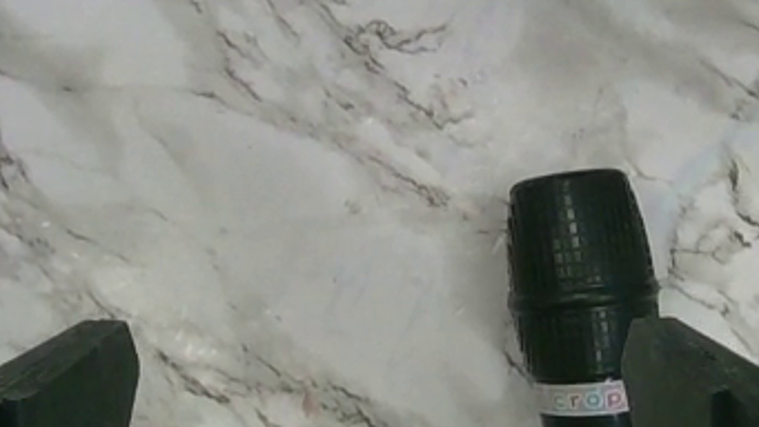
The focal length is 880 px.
Q: How far left or right should I steer the arm to line up with the black microphone near x=582, y=274? Answer in a sentence.
A: Laterally, the black microphone near x=582, y=274 lies away from the gripper tips by 5.5 cm to the right.
Q: In this picture, how far from the camera is the black microphone near x=582, y=274? Answer in a sentence.
A: Seen from the camera, the black microphone near x=582, y=274 lies at a depth of 25.0 cm.
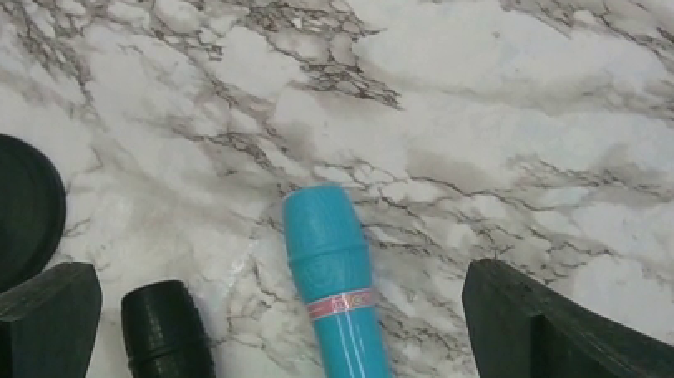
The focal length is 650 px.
Q: How far left or right should I steer the arm to line up with the mic near x=322, y=229? Answer in a sentence.
A: Laterally, the mic near x=322, y=229 lies away from the gripper tips by 1.6 cm to the right.
Q: In this picture, how far from the camera is the mic near x=322, y=229? Answer in a sentence.
A: Seen from the camera, the mic near x=322, y=229 lies at a depth of 34.6 cm.
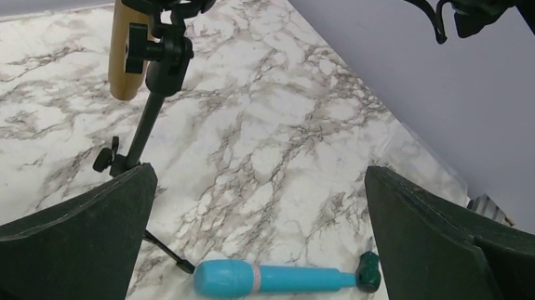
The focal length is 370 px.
Q: How far left or right should I steer the arm to line up with the tripod near x=168, y=56? Answer in a sentence.
A: Laterally, the tripod near x=168, y=56 lies away from the gripper tips by 5.8 cm to the left.
Q: In this picture, how far from the camera is the tripod near x=168, y=56? Answer in a sentence.
A: Seen from the camera, the tripod near x=168, y=56 lies at a depth of 21.5 cm.
